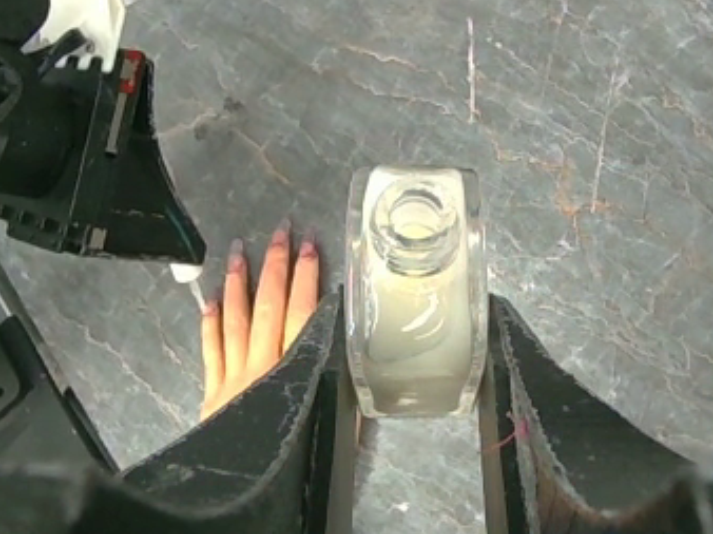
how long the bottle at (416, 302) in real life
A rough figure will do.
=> around 4 centimeters
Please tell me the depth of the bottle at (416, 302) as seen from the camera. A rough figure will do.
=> Estimated at 12 centimeters.
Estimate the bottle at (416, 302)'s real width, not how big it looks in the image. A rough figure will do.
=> About 2 centimeters, judging by the image.
